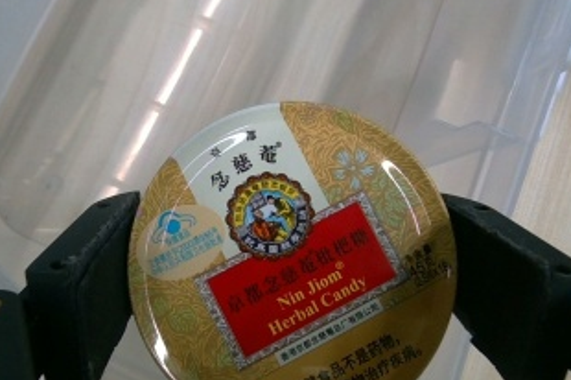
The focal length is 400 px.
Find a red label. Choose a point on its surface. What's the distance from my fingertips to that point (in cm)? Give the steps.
Where the fingertips would meet: pixel (284, 218), depth ≈ 11.4 cm
Red label: pixel (275, 296), depth ≈ 8.0 cm
Ahead = object depth − fingertip depth = 8.0 − 11.4 = -3.4 cm
Right of the fingertips ≈ -0.5 cm
Down from the fingertips ≈ 1.3 cm
Straight-line distance = √(ahead² + right² + down²) = √((-3.4)² + (-0.5)² + 1.3²) = 3.7 cm
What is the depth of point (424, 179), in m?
0.083
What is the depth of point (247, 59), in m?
0.212
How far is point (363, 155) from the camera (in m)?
0.083
